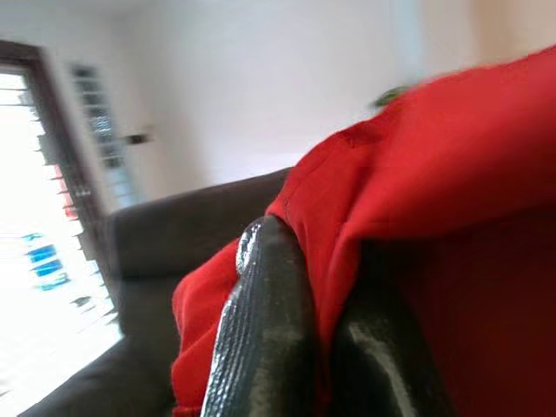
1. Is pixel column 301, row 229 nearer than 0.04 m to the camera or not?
No
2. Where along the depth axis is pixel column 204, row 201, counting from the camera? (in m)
~0.840 m
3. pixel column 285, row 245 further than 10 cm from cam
No
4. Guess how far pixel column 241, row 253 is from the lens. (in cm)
~8.0 cm
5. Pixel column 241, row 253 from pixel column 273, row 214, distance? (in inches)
~0.5 in
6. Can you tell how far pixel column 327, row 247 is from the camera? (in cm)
~6.2 cm
